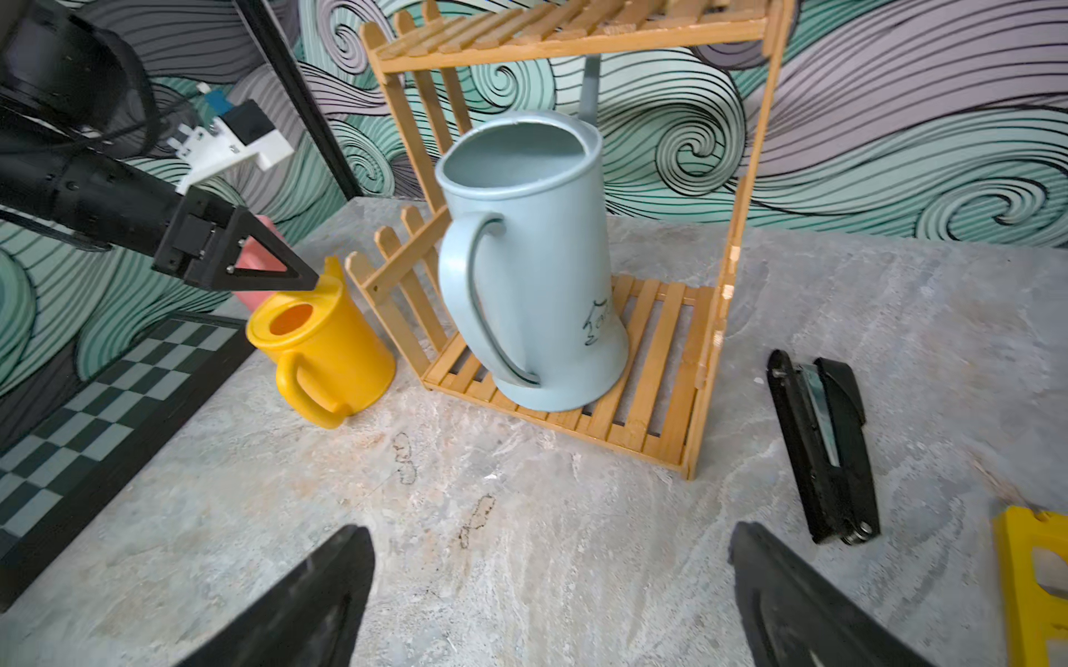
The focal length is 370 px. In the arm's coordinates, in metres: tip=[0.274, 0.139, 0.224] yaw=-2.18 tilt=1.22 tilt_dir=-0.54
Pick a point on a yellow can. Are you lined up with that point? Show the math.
Yellow can: at (313, 332)
Going straight down, the gripper lands at: (601, 647)
Offset right in the picture ≈ -0.241 m
Offset up in the picture ≈ 0.205 m
Picture right, in the arm's axes = (cos(yaw), sin(yaw)) = (cos(-2.18), sin(-2.18)) = (-0.572, -0.820)
Picture up, in the arm's axes = (-sin(yaw), cos(yaw)) = (0.820, -0.572)
Move = offset right · picture right + offset up · picture up = -0.241 · (-0.572, -0.820) + 0.205 · (0.820, -0.572) = (0.306, 0.080) m
Goal = tip + move = (0.274, 0.139) + (0.306, 0.080) = (0.580, 0.219) m
Distance to move = √(0.306² + 0.080²) = 0.316 m
Lined up (within 0.02 m)? 0.316 ≥ 0.02, so no
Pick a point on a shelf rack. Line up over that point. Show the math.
Shelf rack: at (580, 26)
Going straight down, the gripper lands at: (601, 647)
Offset right in the picture ≈ 0.027 m (measured parallel to the ground, though from here the point appears left of the landing spot)
Offset up in the picture ≈ 0.257 m
Picture right, in the arm's axes = (cos(yaw), sin(yaw)) = (cos(-2.18), sin(-2.18)) = (-0.572, -0.820)
Picture up, in the arm's axes = (-sin(yaw), cos(yaw)) = (0.820, -0.572)
Move = offset right · picture right + offset up · picture up = 0.027 · (-0.572, -0.820) + 0.257 · (0.820, -0.572) = (0.195, -0.169) m
Goal = tip + move = (0.274, 0.139) + (0.195, -0.169) = (0.469, -0.030) m
Distance to move = √(0.195² + (-0.169)²) = 0.258 m
Lined up already (within 0.02 m)? 0.258 ≥ 0.02, so no
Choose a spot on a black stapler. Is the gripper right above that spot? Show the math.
Black stapler: at (814, 390)
Going straight down, the gripper lands at: (601, 647)
Offset right in the picture ≈ 0.200 m
Offset up in the picture ≈ 0.161 m
Picture right, in the arm's axes = (cos(yaw), sin(yaw)) = (cos(-2.18), sin(-2.18)) = (-0.572, -0.820)
Picture up, in the arm's axes = (-sin(yaw), cos(yaw)) = (0.820, -0.572)
Move = offset right · picture right + offset up · picture up = 0.200 · (-0.572, -0.820) + 0.161 · (0.820, -0.572) = (0.018, -0.256) m
Goal = tip + move = (0.274, 0.139) + (0.018, -0.256) = (0.292, -0.117) m
Distance to move = √(0.018² + (-0.256)²) = 0.257 m
Lined up (within 0.02 m)? 0.257 ≥ 0.02, so no
